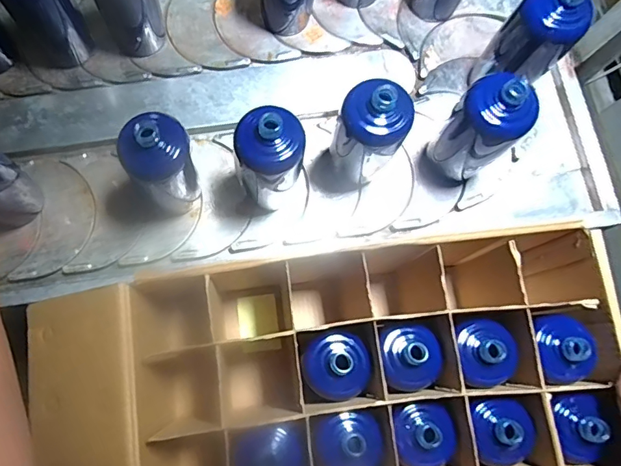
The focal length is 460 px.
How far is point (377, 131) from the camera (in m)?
0.549
